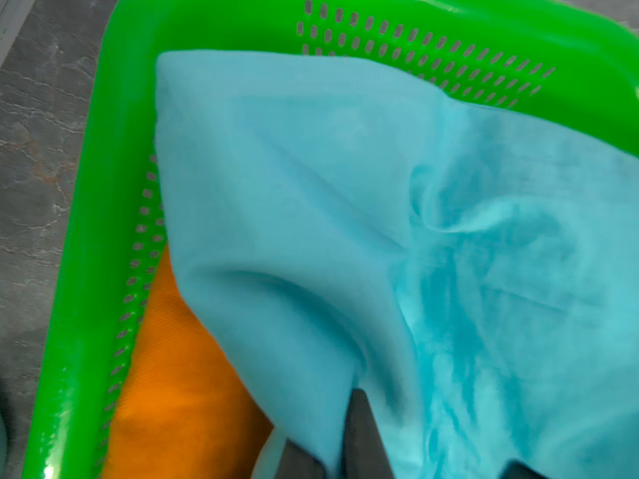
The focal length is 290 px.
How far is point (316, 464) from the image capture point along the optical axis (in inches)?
2.48

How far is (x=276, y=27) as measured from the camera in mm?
140

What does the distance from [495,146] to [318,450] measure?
131 millimetres

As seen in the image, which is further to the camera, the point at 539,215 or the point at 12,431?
the point at 12,431

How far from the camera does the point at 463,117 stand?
0.456ft

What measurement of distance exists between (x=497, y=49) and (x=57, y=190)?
0.901ft

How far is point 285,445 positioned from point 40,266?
0.732 feet

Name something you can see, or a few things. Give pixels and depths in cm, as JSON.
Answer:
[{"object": "green basket", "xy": [97, 209], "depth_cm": 11.0}]

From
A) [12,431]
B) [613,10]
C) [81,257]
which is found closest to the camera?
[81,257]

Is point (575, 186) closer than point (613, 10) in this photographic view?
Yes

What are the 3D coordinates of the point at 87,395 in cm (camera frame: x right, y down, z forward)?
(-9.1, 5.8, 11.7)

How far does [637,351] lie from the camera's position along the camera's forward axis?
96 mm

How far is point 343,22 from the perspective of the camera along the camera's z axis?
138 mm

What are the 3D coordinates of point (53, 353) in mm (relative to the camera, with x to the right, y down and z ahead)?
(-98, 39, 110)

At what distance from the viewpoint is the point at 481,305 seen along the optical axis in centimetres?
11.3

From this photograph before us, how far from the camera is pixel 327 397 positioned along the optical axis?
0.074 meters

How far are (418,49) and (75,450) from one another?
0.725 feet

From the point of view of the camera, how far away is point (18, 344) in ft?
0.651
